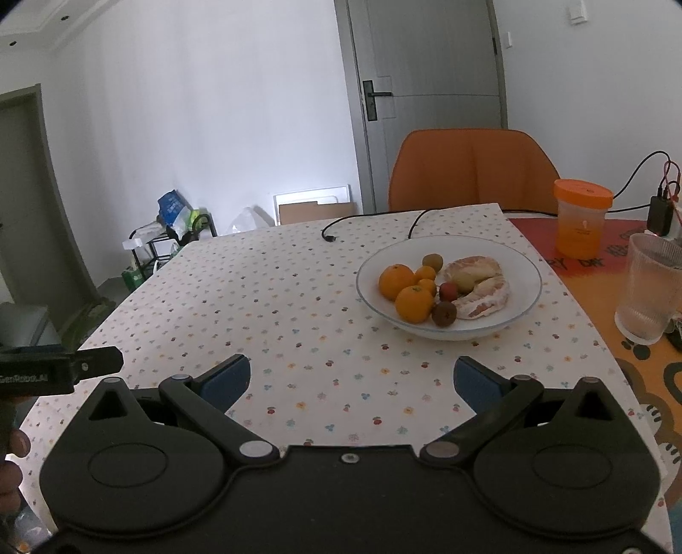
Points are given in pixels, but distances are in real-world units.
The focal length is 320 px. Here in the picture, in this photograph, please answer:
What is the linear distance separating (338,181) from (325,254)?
1.341m

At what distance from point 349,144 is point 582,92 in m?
1.207

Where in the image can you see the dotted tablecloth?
(277, 298)

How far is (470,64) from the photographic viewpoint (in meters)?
1.315

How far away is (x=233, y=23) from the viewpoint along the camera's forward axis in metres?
1.266

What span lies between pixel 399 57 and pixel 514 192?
1142mm

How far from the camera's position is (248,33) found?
4.278ft

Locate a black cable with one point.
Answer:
(330, 238)

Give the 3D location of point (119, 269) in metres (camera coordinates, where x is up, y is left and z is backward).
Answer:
(0.109, 1.903, -2.118)

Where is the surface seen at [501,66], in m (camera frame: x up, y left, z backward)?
(1.156, -0.804, -1.274)

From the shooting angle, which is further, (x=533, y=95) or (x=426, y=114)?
(x=426, y=114)

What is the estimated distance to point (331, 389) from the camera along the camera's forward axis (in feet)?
0.857

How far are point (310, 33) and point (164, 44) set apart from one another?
3.142 ft

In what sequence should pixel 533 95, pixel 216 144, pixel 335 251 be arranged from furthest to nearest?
pixel 216 144 → pixel 533 95 → pixel 335 251

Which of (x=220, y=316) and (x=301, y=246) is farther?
(x=301, y=246)

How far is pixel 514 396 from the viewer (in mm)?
74

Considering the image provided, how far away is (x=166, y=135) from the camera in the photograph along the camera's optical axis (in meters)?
1.606

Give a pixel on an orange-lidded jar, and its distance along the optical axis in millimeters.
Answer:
(581, 221), 360 millimeters

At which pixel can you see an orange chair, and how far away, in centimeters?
[472, 171], 74.3 centimeters

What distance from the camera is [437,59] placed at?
132.4 cm

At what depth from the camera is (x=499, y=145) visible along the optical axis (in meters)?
0.711

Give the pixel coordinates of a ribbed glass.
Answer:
[653, 289]
